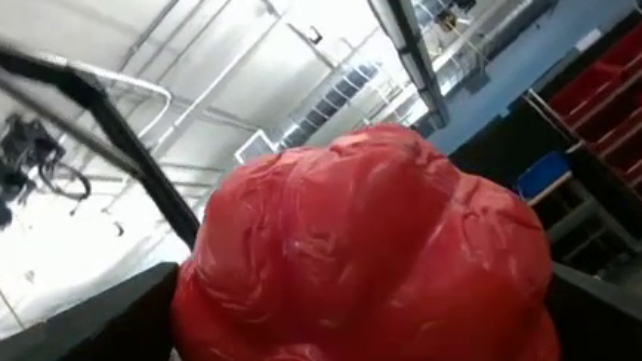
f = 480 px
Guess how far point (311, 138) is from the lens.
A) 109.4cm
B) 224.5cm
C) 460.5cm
C
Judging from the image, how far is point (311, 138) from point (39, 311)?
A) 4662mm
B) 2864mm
B
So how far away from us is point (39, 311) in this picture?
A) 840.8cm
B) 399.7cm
B
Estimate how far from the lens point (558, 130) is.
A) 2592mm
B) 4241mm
B
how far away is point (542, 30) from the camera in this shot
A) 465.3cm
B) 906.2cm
A
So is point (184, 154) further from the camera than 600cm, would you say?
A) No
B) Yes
A
